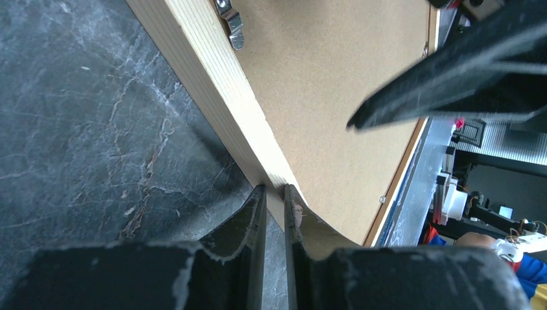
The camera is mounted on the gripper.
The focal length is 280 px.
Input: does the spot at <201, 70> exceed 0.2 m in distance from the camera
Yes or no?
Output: No
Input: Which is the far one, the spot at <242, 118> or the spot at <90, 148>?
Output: It's the spot at <242, 118>.
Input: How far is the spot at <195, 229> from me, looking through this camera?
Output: The spot at <195, 229> sits about 0.13 m away.
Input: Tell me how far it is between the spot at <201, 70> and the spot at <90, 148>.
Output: Around 0.04 m.
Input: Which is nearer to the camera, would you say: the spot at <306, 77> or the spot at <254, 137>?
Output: The spot at <254, 137> is in front.
